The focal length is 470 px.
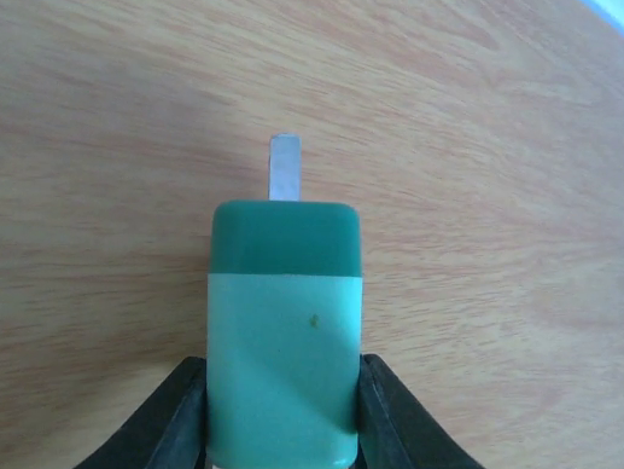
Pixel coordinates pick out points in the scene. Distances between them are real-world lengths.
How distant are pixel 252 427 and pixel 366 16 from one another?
142 millimetres

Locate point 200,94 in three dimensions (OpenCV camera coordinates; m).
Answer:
(-0.029, -0.036, 0.120)

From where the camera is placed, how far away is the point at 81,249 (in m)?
0.097

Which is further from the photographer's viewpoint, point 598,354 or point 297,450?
point 598,354

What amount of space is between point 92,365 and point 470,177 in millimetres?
156

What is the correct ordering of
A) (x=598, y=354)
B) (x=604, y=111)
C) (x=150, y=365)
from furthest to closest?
(x=604, y=111), (x=598, y=354), (x=150, y=365)

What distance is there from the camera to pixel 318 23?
0.150 m

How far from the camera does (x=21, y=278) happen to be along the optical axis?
0.293 ft

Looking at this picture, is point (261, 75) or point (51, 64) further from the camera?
point (261, 75)

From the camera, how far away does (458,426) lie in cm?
17.2

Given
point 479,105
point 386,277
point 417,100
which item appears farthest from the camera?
point 479,105

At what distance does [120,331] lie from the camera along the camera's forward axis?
0.101 metres

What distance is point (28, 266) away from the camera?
0.090 meters

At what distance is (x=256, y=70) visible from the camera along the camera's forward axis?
0.434 feet

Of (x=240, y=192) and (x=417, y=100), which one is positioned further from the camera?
(x=417, y=100)

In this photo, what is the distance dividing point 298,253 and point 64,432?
60 millimetres

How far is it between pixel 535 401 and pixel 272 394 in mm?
167

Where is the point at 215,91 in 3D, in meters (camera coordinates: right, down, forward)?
(-0.026, -0.038, 0.123)

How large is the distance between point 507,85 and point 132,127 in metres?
0.184

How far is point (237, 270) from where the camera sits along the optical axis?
8.0cm

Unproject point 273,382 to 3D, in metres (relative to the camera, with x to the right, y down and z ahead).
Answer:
(-0.007, 0.025, 0.080)

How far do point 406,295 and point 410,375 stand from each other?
2.6 cm

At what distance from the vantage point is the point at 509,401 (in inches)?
7.67
